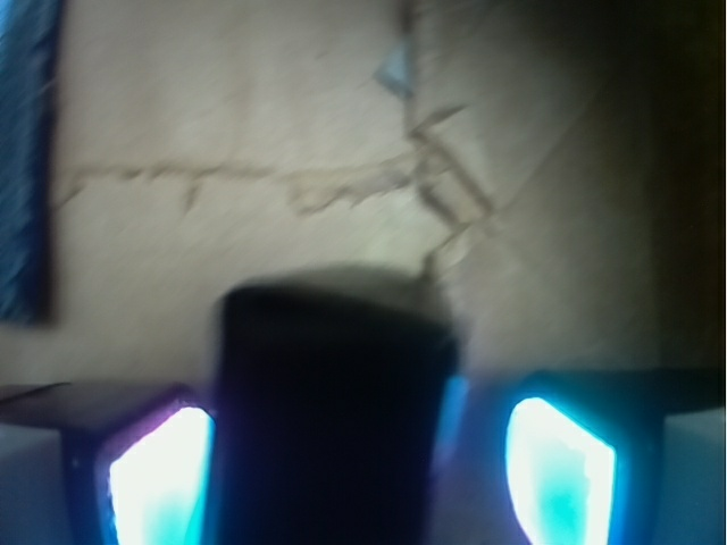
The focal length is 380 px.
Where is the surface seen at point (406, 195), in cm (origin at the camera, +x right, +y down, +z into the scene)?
(1.2, -1.6, 7.3)

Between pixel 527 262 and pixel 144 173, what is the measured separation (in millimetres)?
76

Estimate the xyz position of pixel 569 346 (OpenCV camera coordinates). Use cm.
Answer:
(4.7, 1.4, 7.7)

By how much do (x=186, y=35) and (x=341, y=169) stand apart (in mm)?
38

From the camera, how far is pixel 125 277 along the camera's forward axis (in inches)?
2.64

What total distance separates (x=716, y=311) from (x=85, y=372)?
0.13 m

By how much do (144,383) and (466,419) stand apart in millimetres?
62

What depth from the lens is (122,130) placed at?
0.07m

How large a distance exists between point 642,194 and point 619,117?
17 mm

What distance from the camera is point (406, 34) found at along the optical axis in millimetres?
72

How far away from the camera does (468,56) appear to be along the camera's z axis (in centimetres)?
7.2

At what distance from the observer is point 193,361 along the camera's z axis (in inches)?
2.71

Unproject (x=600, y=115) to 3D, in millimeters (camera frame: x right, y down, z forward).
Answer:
(54, -35, 75)

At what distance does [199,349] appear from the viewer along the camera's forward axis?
0.07 meters

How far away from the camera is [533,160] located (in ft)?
0.24

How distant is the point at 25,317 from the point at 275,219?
0.159ft

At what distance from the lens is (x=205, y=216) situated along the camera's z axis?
69mm

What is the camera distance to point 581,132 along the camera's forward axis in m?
0.07
